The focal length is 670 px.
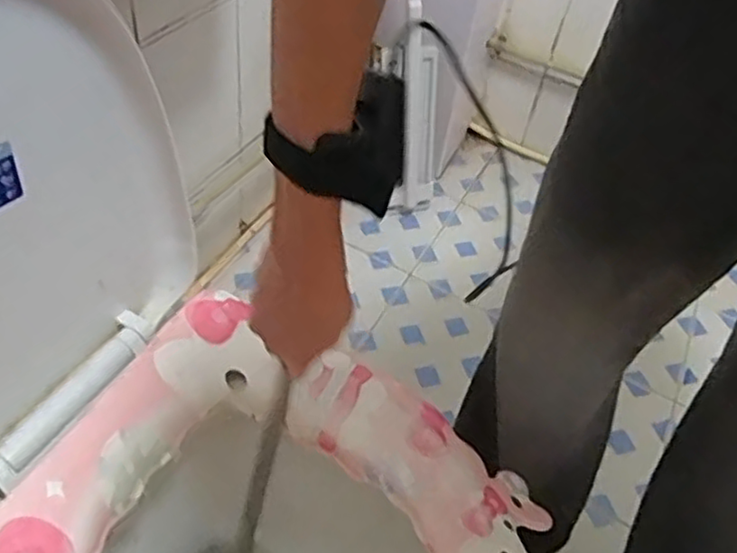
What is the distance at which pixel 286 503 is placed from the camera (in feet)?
2.37

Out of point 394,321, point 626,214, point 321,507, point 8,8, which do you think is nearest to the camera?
point 8,8

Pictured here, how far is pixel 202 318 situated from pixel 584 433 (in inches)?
19.06

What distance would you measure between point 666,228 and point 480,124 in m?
1.12

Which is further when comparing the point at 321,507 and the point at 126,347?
the point at 321,507

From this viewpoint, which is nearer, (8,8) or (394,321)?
(8,8)

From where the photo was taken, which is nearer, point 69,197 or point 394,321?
point 69,197

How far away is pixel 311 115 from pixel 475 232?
1.10 m

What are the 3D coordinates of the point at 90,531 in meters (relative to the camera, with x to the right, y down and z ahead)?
(-0.217, 0.195, 0.549)

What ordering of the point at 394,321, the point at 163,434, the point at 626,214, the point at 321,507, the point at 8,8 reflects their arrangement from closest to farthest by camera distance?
the point at 8,8 < the point at 626,214 < the point at 163,434 < the point at 321,507 < the point at 394,321

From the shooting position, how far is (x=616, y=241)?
1.861ft

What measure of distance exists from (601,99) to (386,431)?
346mm

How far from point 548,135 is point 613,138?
3.511ft

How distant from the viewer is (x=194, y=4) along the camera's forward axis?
87.3cm

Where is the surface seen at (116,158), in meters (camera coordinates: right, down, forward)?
(-0.226, -0.108, 0.588)

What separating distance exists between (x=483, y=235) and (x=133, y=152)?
3.031 ft

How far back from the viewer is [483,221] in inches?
56.51

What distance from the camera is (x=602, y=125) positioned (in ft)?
1.74

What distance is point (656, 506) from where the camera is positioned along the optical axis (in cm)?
77.6

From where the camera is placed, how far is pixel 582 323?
643 millimetres

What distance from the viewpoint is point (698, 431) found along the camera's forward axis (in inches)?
26.57

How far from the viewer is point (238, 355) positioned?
26.19 inches

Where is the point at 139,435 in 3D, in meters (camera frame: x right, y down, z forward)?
(-0.199, 0.134, 0.600)
